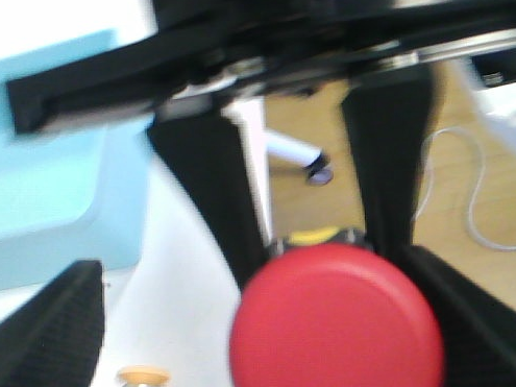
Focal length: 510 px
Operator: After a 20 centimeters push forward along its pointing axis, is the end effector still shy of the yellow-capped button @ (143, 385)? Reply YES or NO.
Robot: NO
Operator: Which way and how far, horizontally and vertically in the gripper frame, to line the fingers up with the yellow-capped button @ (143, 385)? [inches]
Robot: left 2.8 inches, down 7.4 inches
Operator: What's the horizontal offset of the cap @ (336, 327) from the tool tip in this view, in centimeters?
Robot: right 1.3 centimeters
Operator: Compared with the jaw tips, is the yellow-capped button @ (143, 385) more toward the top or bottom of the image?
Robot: bottom
